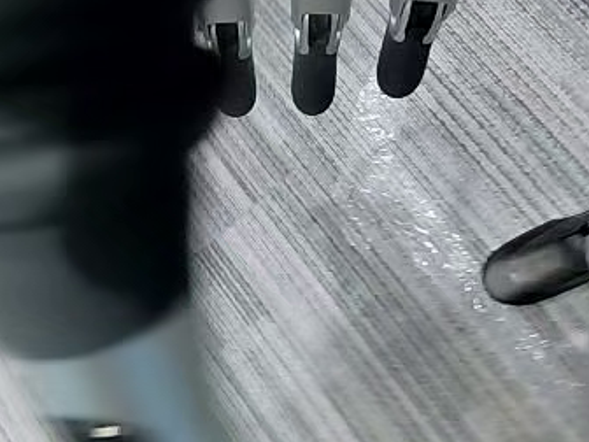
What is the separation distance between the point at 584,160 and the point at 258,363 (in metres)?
0.443

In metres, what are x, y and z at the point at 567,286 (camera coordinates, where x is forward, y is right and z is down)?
(0.580, 0.289, 0.069)

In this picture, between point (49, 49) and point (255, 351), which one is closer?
point (49, 49)

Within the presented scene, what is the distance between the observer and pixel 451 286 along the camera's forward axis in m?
0.612

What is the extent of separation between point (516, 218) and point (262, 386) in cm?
35.9

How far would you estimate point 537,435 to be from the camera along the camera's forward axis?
0.593 metres

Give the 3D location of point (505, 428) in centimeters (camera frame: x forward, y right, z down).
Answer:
(59.9, 22.8, 22.3)

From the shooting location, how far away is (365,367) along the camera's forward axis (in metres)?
0.635

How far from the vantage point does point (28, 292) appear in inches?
5.69

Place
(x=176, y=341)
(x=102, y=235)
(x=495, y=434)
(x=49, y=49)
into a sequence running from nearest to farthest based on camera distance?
(x=49, y=49)
(x=102, y=235)
(x=176, y=341)
(x=495, y=434)

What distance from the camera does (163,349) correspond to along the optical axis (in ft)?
0.602

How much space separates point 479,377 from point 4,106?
0.610 m

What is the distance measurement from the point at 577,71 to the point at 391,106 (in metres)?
0.205

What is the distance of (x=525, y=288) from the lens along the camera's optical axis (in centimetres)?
58.8

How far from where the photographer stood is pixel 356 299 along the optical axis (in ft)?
2.085

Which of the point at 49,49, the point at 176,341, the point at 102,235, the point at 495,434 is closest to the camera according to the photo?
the point at 49,49

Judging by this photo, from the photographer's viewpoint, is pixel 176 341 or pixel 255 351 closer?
pixel 176 341

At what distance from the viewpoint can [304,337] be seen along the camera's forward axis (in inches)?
25.78

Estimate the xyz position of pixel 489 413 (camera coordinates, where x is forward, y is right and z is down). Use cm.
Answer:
(60.0, 21.2, 20.7)

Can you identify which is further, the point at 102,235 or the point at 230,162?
the point at 230,162

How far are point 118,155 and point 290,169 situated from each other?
578 mm

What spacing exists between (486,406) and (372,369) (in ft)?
0.413

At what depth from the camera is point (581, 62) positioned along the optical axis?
59.5 cm
